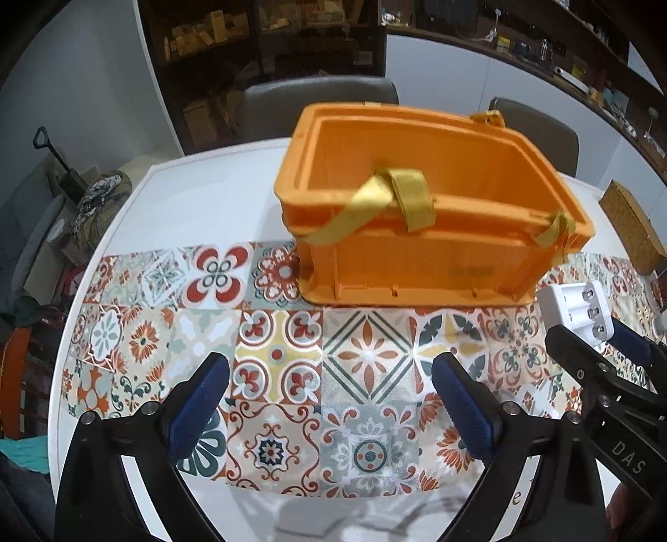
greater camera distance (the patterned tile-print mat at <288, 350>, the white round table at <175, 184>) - the white round table
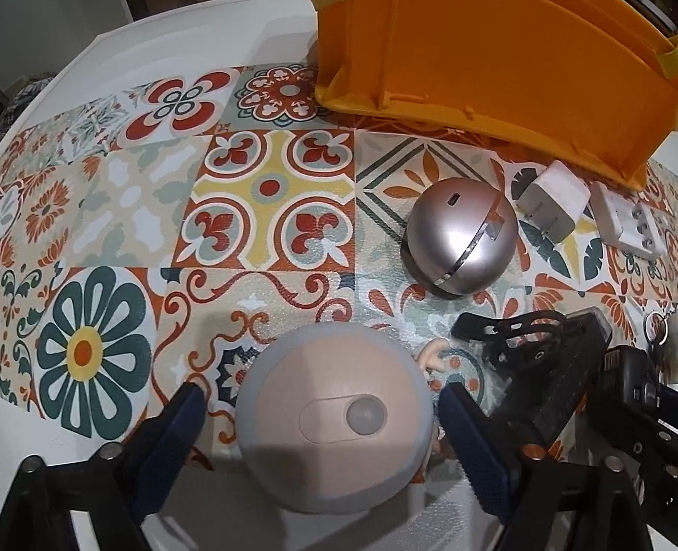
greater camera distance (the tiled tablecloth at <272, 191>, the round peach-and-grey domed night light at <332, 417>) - the tiled tablecloth
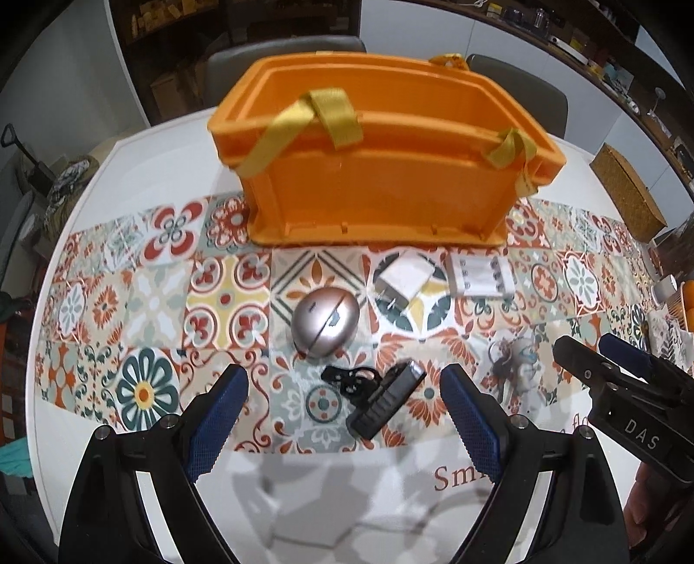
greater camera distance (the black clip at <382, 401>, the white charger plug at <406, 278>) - the white charger plug
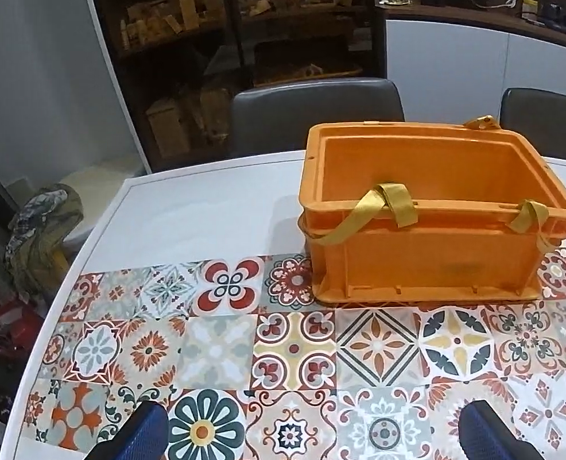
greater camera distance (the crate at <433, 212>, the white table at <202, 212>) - the white table
